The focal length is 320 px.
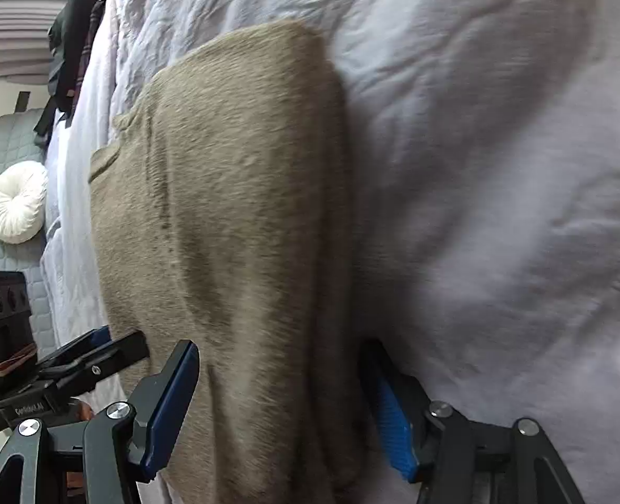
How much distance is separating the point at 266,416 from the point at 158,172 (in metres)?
0.104

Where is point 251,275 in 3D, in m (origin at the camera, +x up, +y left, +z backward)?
(-0.006, 0.016, -0.084)

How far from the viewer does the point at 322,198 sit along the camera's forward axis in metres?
0.082

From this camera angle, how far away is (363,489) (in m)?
0.097

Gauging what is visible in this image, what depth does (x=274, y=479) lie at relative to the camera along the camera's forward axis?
0.085m

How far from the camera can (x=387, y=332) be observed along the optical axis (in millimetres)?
93

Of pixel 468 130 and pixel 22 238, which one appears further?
pixel 22 238

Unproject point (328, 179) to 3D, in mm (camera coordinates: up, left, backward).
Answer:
(19, -5, -84)

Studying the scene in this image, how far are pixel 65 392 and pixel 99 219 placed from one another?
0.125m

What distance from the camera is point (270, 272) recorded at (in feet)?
0.260

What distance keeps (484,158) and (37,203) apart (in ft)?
4.890

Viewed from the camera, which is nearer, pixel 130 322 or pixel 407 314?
pixel 407 314

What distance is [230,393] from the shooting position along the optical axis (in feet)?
0.313

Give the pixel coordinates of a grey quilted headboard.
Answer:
[1,138]

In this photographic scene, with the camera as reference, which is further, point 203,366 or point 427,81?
point 203,366

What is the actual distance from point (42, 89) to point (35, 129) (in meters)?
0.693

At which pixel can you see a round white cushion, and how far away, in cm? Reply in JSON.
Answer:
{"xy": [17, 209], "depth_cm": 93.4}

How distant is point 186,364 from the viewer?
0.097 m

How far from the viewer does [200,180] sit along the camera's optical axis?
92mm

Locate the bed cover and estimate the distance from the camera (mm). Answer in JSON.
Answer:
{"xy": [520, 169], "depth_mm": 62}
